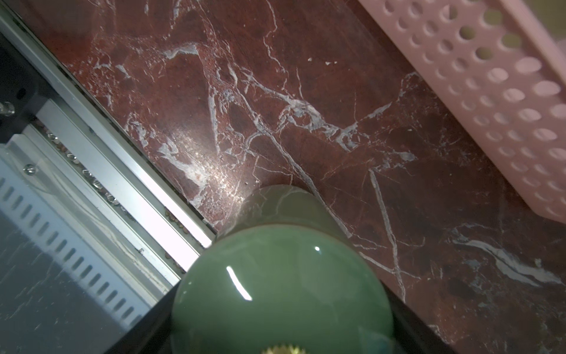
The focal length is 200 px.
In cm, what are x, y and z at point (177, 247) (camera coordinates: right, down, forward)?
(-9.8, 6.6, 19.2)

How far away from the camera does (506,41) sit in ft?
0.318

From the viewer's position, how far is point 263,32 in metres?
0.169

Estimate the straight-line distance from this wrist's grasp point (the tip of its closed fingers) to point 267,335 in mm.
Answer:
36

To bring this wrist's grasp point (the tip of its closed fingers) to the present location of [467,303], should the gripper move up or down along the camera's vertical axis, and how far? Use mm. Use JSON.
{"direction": "down", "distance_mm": 62}

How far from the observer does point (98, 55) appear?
178 mm

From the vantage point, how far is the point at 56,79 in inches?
7.13

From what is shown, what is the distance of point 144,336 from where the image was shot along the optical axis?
6.2 centimetres

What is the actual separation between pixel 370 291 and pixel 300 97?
14.7 cm

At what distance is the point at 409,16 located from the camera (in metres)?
0.131

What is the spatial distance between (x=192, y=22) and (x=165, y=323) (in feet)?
0.661

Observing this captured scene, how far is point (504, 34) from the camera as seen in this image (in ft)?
0.313

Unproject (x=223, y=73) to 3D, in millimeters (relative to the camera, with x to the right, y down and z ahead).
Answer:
(-48, -83, 174)

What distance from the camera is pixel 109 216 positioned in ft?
0.625

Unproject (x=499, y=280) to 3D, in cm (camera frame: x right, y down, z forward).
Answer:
(20.4, 9.1, 18.2)

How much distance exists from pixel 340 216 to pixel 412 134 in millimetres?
91

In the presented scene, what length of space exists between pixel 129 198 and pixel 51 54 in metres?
0.138

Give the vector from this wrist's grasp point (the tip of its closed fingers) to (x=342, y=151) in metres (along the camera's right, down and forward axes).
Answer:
(0.057, -0.070, 0.081)

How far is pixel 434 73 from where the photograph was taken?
14.8 cm

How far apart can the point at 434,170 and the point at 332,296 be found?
0.557ft

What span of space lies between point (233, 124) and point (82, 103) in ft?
0.465

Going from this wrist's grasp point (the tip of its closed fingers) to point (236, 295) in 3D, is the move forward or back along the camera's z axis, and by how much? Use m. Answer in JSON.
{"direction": "back", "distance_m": 0.033}
